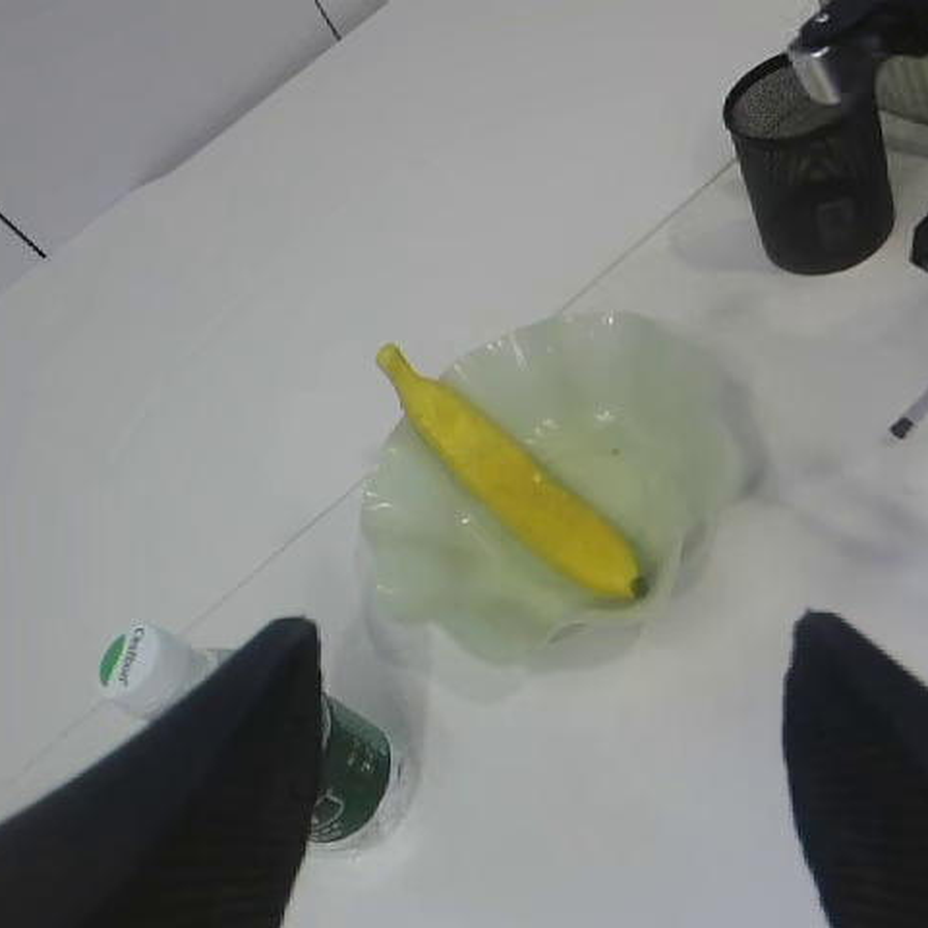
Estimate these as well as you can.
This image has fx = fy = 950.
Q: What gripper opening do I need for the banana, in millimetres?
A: 39
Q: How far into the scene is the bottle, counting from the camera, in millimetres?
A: 363
